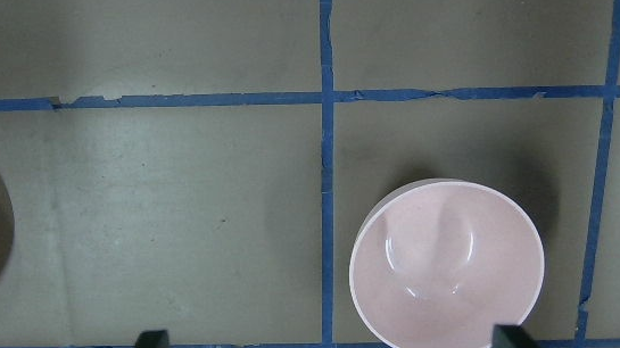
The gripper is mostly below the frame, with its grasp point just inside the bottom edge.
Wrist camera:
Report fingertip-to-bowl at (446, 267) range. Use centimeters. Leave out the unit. 34.2
